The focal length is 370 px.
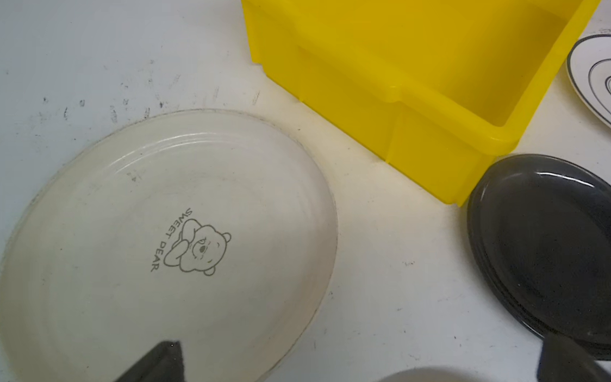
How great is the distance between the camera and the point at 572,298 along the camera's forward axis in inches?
9.70

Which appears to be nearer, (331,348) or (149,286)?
(331,348)

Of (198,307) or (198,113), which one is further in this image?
(198,113)

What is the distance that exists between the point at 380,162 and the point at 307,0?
6.80 inches

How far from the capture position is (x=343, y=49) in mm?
234

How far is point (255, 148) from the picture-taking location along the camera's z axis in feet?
0.999

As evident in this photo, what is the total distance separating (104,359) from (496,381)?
0.779ft

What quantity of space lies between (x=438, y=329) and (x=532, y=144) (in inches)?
7.73

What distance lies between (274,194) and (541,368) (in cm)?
22.3

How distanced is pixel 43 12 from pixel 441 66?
0.417 m

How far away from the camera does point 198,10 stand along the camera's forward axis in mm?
417

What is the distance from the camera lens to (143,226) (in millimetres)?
284

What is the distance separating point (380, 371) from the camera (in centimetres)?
23.5

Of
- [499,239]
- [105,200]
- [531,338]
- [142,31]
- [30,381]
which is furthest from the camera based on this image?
[142,31]

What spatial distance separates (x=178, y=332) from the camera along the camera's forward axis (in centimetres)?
25.1

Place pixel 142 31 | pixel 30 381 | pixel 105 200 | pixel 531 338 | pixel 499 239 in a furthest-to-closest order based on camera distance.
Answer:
pixel 142 31
pixel 105 200
pixel 499 239
pixel 531 338
pixel 30 381

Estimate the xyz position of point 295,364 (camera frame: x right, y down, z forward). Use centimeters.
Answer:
(-0.4, 9.8, 23.9)

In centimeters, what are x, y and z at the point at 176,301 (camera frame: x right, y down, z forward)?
(-7.9, 6.4, 25.9)

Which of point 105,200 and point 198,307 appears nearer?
point 198,307

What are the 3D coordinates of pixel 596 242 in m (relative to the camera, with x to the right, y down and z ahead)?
(0.233, 0.039, 0.266)

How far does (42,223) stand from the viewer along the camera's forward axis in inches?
10.62

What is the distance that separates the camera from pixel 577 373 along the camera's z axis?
0.076m

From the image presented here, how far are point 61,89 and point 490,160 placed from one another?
0.363 metres
